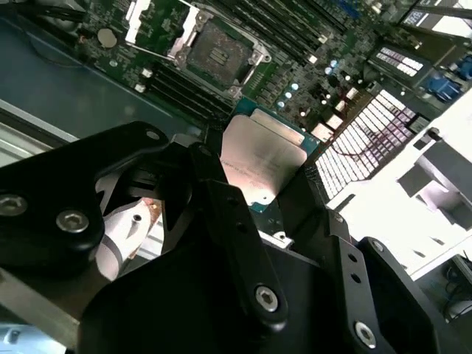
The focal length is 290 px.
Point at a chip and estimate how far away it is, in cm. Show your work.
Pixel: (262, 158)
Opposite edges: (225, 129), (289, 181)
Apparent size = √((289 − 225)² + (181 − 129)²) = 82 px
Actual size ≈ 4.2 cm
Depth = focal length × actual size ÷ apparent size = 290 × 4.2 ÷ 82 = 14.9 cm
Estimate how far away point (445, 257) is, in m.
0.534
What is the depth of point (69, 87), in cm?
33.4
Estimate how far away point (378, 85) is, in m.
0.319
